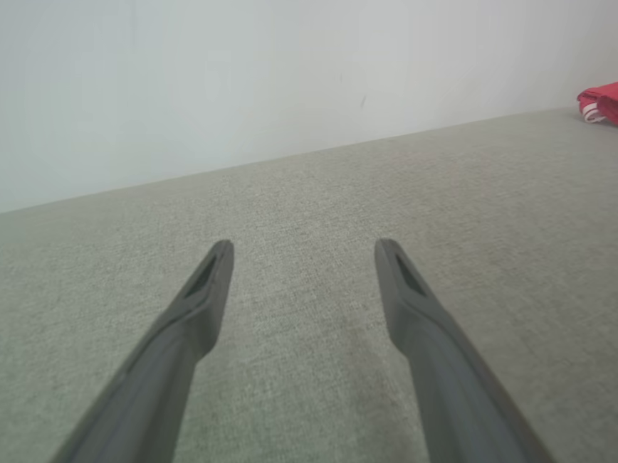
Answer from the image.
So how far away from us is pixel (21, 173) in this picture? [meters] About 0.404m
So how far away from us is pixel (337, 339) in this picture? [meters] About 0.135m
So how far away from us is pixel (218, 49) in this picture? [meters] About 0.410m
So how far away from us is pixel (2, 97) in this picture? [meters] About 0.365m
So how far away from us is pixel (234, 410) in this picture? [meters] About 0.114m
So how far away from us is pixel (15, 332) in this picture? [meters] About 0.150m
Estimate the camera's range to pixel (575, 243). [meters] About 0.174m
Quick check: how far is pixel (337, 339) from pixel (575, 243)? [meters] About 0.134m
